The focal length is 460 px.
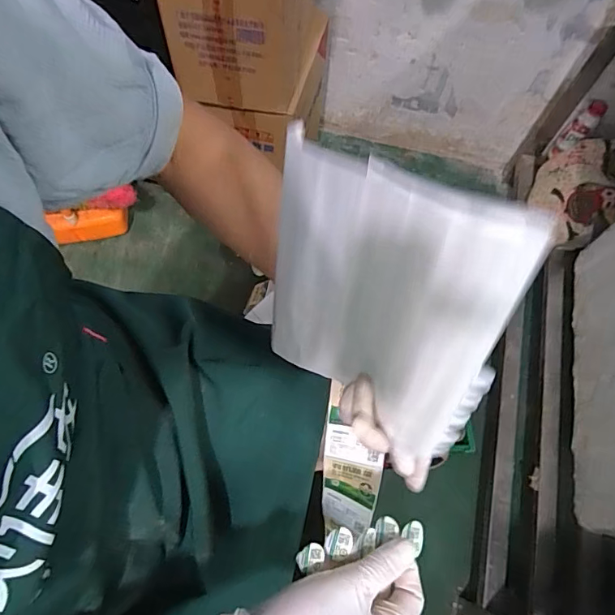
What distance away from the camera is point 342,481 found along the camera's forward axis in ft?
1.589

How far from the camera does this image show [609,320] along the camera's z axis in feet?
3.448

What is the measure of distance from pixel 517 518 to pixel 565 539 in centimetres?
10.2

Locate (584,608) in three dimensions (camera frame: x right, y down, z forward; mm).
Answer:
(552, 602, 944)

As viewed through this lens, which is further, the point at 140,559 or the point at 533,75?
the point at 533,75

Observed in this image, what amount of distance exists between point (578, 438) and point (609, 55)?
92.1 cm

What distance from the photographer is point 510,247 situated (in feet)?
0.762

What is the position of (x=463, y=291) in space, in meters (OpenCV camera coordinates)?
(0.085, -0.009, 0.254)

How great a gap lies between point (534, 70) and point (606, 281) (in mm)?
592

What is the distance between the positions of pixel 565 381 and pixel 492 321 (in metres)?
1.053

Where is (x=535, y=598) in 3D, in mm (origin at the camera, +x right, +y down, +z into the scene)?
(467, 598, 968)

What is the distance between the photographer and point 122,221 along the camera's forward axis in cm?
129.8

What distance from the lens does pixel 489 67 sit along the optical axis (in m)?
1.263

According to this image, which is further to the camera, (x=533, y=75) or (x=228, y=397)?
(x=533, y=75)

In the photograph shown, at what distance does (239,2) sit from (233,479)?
0.742 meters

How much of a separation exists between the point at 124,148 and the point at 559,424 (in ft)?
3.918

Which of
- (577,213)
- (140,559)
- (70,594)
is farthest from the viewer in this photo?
(577,213)

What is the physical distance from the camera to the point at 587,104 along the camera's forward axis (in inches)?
51.06

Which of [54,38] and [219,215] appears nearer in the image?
[54,38]

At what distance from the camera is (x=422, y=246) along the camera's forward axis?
0.251m

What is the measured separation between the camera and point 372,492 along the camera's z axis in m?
0.470

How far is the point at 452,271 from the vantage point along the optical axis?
251 mm

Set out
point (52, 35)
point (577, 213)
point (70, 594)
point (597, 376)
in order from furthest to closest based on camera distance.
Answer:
point (577, 213)
point (597, 376)
point (70, 594)
point (52, 35)
